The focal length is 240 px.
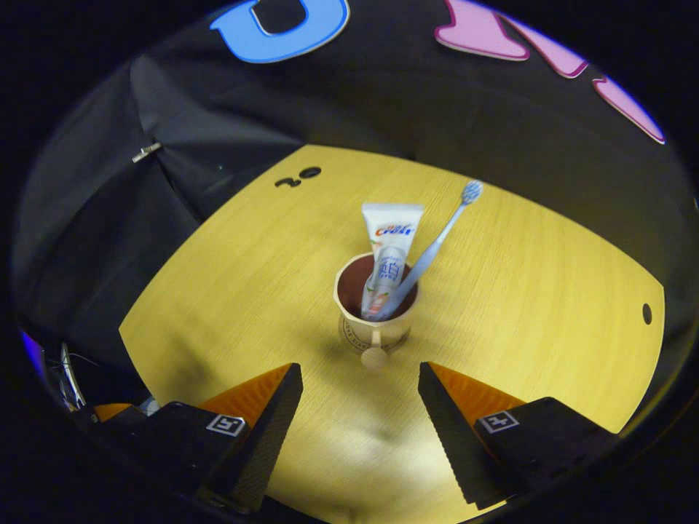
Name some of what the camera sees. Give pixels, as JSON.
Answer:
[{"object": "beige mug", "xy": [372, 343]}]

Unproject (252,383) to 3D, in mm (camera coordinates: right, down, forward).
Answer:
(-57, 79, 110)

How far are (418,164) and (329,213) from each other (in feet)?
0.805

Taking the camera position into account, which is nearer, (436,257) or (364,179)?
(436,257)

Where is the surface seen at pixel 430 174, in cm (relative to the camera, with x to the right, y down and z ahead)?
(17.1, -21.4, 44.7)

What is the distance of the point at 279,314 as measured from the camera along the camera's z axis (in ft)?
1.045

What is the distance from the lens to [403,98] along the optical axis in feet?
0.959

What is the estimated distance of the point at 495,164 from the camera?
32.8 cm

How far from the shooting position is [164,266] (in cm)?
42.8

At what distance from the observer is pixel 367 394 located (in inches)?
9.29

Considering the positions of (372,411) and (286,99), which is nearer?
(372,411)

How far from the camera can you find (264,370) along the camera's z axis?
0.889 ft

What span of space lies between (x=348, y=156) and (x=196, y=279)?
47.2cm

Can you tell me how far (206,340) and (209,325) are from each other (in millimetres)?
28

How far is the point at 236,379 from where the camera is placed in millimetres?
265

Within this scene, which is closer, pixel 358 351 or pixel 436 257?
pixel 358 351

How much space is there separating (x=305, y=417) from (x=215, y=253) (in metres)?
0.371

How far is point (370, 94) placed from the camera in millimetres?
310
